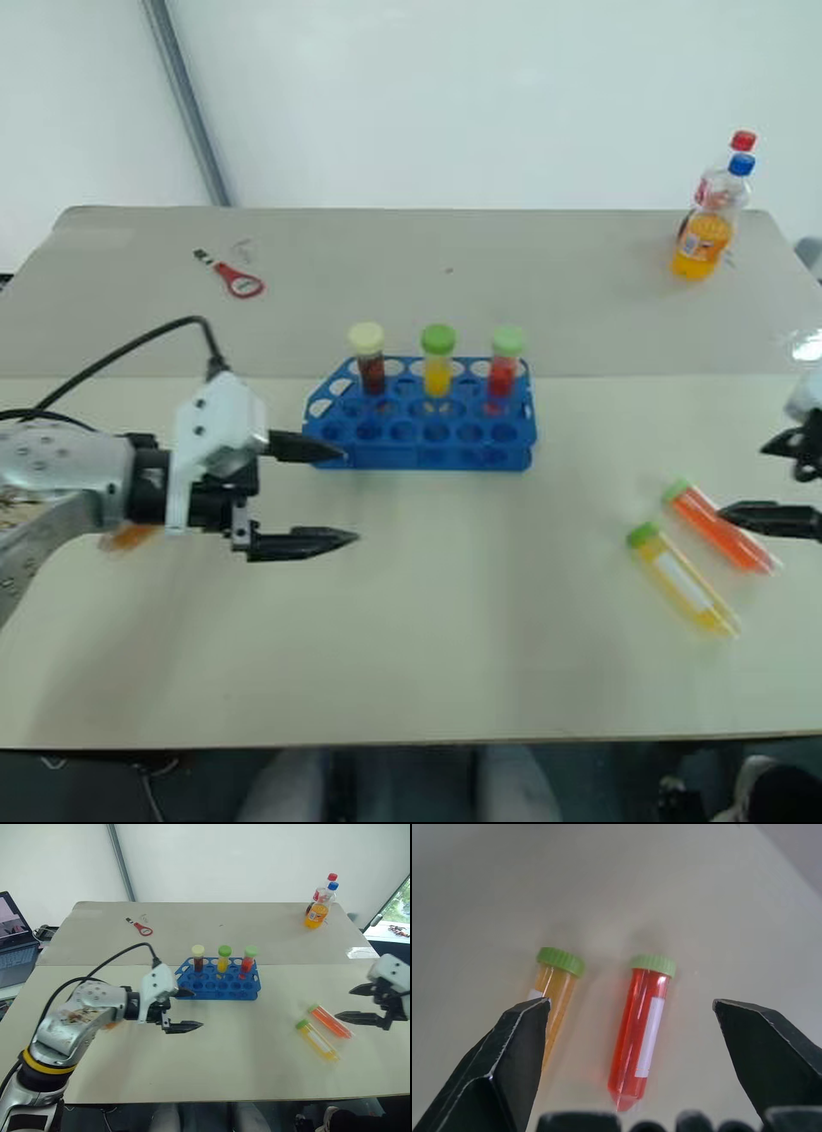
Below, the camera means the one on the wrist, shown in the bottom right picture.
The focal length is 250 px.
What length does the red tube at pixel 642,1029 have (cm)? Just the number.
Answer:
12.1
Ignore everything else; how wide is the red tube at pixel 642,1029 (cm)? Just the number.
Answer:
2.8
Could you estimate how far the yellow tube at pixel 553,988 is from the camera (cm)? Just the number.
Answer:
17.8
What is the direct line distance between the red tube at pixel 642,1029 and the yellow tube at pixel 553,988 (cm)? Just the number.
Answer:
7.1
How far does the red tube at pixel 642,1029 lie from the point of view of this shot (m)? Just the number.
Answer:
0.186
